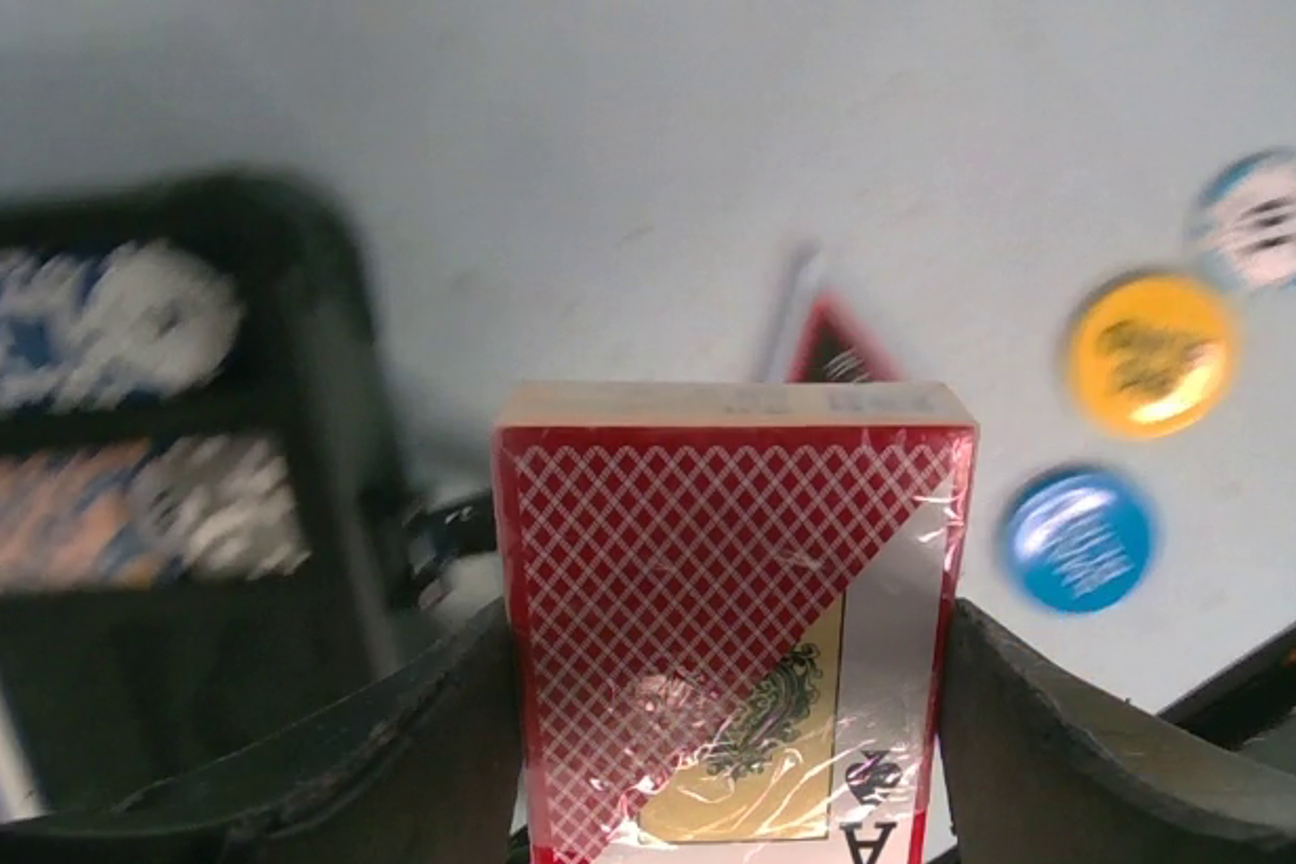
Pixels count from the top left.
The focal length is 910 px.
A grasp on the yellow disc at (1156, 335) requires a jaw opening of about 5.1 cm.
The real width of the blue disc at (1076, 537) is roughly 4.8 cm.
